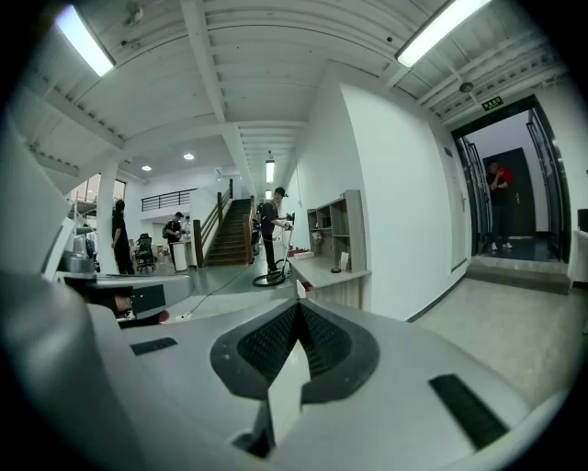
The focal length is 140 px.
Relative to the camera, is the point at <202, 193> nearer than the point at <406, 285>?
No

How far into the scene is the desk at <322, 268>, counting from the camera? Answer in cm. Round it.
Approx. 116 cm

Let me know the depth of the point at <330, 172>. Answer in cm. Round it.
Approx. 139 cm

